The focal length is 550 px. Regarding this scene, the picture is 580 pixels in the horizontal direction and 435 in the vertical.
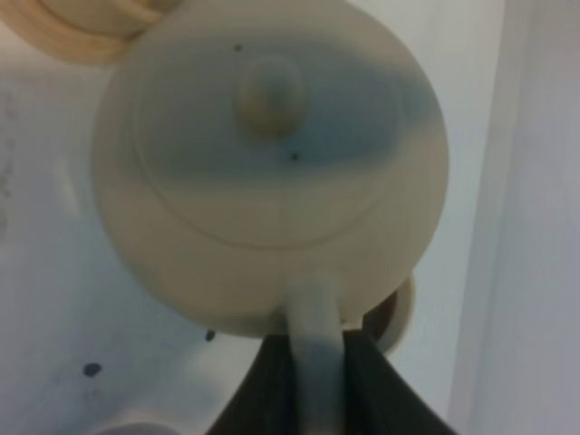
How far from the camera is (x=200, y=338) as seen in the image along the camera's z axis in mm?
256

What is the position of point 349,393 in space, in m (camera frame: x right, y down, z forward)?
(0.010, 0.031, 0.100)

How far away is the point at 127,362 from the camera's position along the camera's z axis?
0.229 metres

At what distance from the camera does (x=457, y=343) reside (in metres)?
0.429

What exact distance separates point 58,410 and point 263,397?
0.151 metres

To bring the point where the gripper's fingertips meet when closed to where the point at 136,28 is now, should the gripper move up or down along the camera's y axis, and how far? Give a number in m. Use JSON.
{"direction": "up", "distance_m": 0.089}

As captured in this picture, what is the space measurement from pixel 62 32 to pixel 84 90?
2.1cm

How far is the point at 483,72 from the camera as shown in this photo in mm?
388

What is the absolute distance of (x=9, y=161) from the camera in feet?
0.589

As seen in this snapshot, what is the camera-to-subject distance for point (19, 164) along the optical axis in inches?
7.18

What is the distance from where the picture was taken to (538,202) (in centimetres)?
43.8

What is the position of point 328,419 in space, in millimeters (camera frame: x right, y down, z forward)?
(6, 35, 98)

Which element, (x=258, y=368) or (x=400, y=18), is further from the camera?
(x=400, y=18)

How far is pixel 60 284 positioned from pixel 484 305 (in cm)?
34.8

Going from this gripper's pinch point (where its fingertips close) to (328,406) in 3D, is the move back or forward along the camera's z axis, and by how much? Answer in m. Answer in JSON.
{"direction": "back", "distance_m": 0.022}

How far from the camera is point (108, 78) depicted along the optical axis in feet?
0.655

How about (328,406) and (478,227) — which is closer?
(328,406)

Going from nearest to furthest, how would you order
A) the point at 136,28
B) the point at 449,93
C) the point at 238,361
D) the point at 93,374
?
the point at 136,28 < the point at 93,374 < the point at 238,361 < the point at 449,93

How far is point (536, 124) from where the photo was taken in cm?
43.1

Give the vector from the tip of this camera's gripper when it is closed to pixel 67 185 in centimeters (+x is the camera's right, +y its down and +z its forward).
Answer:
(-8.1, -4.2, 7.6)

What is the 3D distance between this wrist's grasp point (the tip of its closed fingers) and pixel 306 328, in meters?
0.019

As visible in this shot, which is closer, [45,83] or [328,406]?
[328,406]

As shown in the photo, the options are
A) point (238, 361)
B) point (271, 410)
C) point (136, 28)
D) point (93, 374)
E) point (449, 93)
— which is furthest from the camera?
point (449, 93)

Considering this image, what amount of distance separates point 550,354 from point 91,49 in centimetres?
40.3

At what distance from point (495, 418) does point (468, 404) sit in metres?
0.023

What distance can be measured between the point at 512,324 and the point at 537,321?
0.019 m

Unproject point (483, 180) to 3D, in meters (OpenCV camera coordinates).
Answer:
(0.144, -0.029, 0.417)
